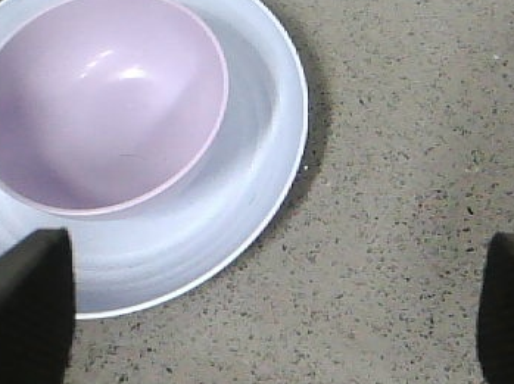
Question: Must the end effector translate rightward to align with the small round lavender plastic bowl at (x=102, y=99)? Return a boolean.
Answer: false

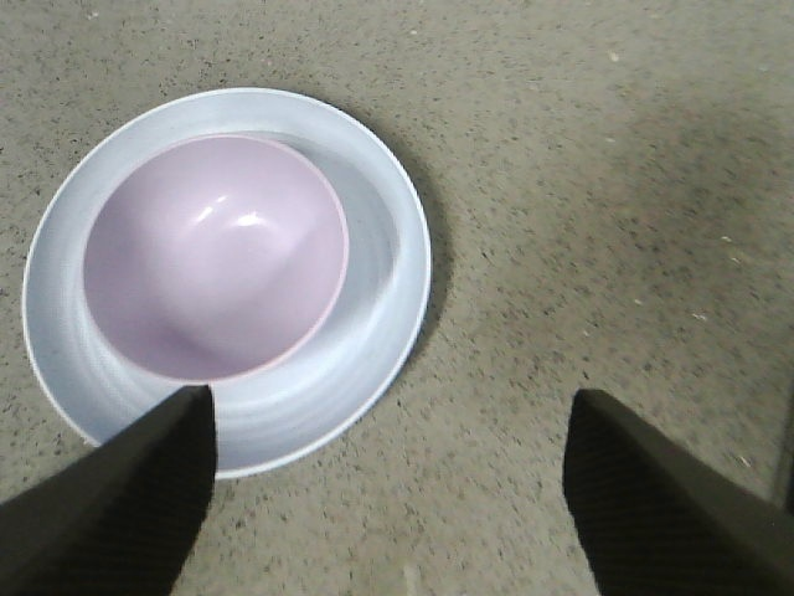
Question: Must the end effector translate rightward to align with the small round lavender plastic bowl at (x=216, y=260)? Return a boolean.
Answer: false

